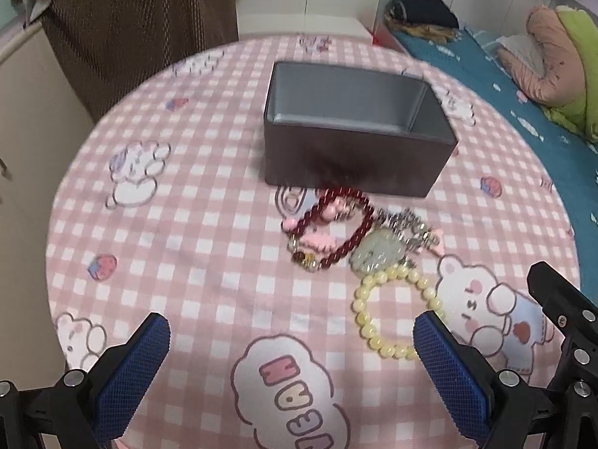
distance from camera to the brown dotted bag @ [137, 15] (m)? The depth is 0.57 metres.
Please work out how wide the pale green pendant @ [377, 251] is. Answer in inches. My estimate is 1 inch.
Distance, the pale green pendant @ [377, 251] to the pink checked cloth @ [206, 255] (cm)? That's roughly 13 centimetres.
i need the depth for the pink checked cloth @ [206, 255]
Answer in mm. It's 213 millimetres away.
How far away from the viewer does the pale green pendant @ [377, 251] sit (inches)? It's 9 inches away.
